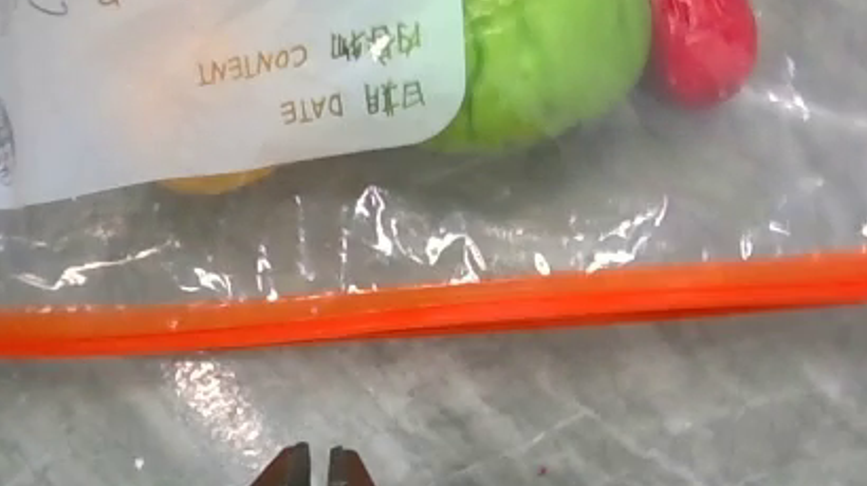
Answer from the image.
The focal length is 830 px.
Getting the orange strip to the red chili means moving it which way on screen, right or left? left
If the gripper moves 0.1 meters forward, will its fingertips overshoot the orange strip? yes
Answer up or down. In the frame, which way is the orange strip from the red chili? down
